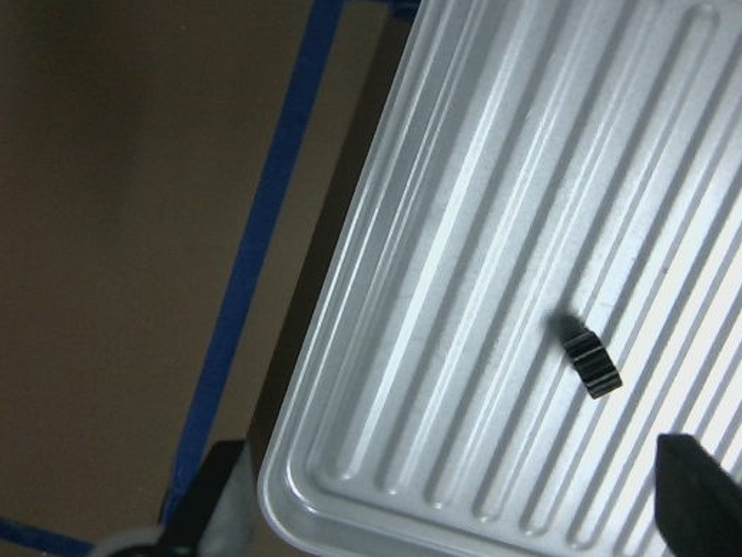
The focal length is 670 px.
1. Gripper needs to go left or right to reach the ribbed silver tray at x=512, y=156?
right
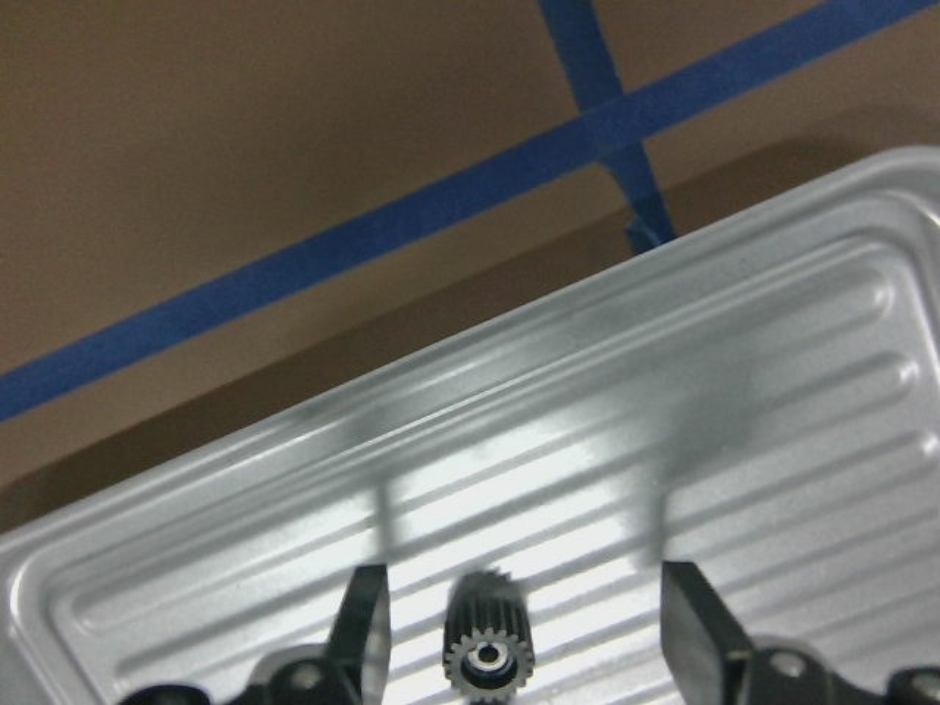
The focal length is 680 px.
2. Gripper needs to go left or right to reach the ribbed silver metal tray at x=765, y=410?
right
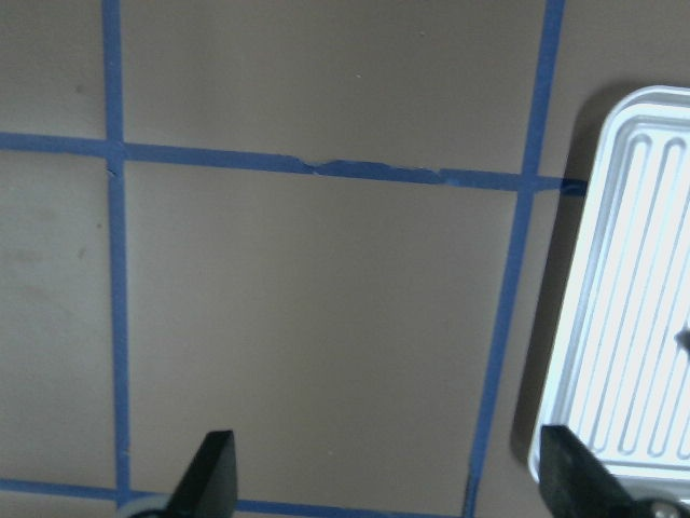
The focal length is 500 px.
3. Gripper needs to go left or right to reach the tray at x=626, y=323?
right
